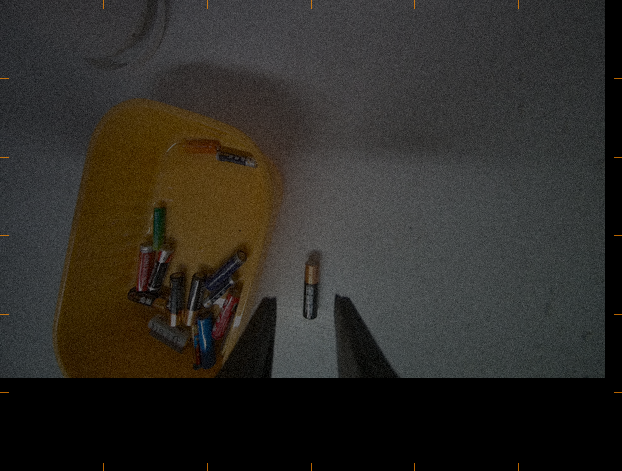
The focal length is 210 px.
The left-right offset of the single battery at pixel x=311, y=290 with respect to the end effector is 0.7 cm to the right.
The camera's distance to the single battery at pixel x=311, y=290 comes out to 19.3 cm.
